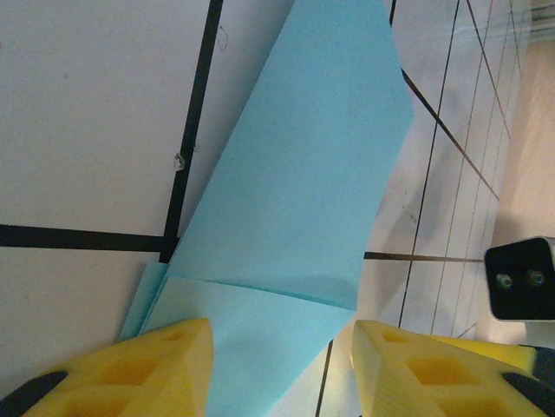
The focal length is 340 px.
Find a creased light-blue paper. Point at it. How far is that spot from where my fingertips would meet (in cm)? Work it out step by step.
Where the fingertips would meet: at (281, 335), depth ≈ 9.4 cm
Creased light-blue paper: at (266, 262), depth ≈ 11.2 cm
Ahead = object depth - fingertip depth = 11.2 - 9.4 = 1.8 cm
Right of the fingertips ≈ -0.4 cm
Down from the fingertips ≈ -1.7 cm
Total distance = √(ahead² + right² + down²) = √(1.8² + (-0.4)² + (-1.7)²) = 2.5 cm
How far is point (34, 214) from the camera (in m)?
0.064
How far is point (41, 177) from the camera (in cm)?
6.4
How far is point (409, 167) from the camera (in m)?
0.213
